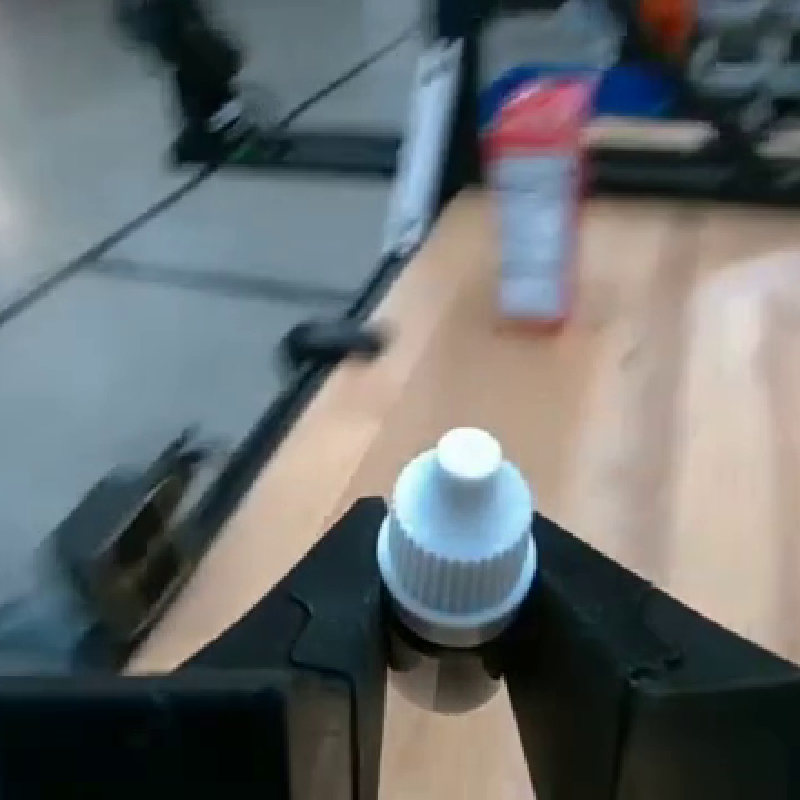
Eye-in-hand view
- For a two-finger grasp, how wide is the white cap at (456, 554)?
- 17 millimetres wide.
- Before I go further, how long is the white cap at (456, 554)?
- I'd guess 25 millimetres.
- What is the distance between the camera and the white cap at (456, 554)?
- It's roughly 76 millimetres from the lens.
